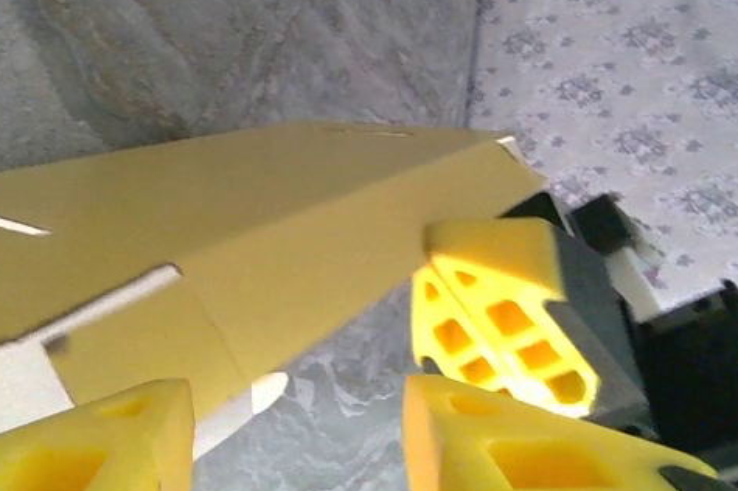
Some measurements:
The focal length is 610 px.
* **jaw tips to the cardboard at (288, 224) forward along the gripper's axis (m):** 0.062
